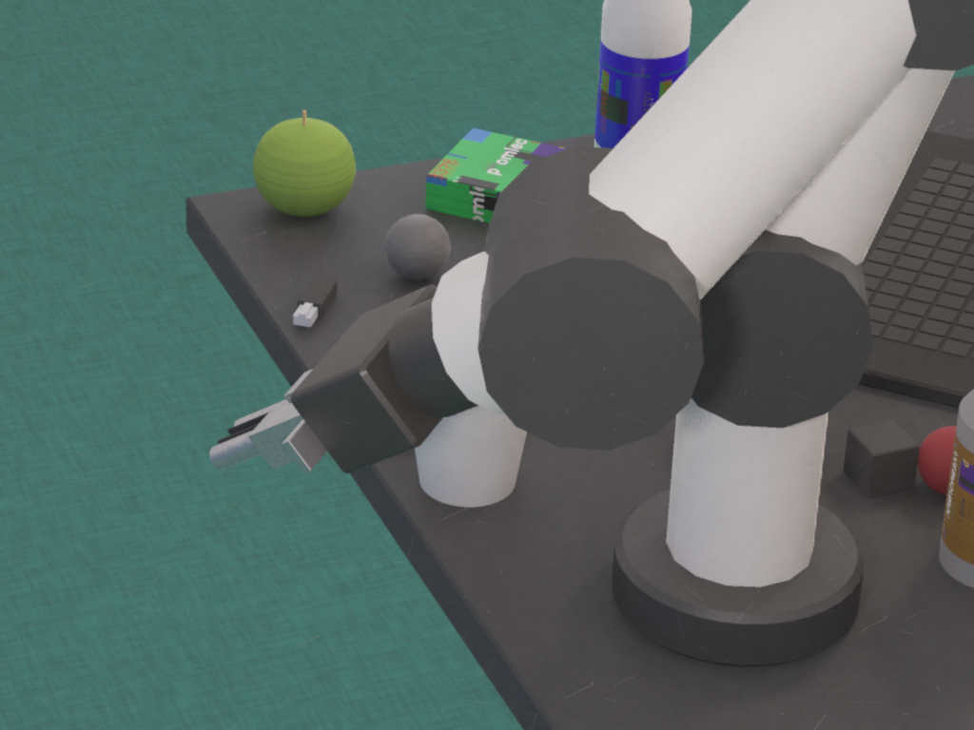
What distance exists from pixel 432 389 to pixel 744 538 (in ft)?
0.702

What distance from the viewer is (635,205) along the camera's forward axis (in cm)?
138.5

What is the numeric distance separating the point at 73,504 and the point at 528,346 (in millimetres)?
1983

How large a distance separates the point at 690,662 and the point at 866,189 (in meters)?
0.286

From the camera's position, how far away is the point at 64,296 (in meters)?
3.686

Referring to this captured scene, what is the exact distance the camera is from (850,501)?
173.0 cm

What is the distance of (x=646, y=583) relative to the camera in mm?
1591

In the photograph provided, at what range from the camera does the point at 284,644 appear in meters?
3.075

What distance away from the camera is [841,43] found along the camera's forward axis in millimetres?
1390

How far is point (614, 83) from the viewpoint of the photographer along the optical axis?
199.3cm

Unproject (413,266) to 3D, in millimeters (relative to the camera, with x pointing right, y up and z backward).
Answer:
(-48, 64, -1917)

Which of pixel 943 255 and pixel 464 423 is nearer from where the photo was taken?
pixel 464 423

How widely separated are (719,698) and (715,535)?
0.087 m

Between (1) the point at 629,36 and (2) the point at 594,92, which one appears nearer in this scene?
(1) the point at 629,36

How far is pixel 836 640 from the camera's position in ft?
5.254

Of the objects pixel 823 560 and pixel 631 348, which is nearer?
pixel 631 348

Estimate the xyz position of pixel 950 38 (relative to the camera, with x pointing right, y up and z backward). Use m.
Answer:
(0.220, 0.155, -1.404)

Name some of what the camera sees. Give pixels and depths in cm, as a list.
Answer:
- box (479, 173): 201.5 cm
- ball (418, 247): 191.2 cm
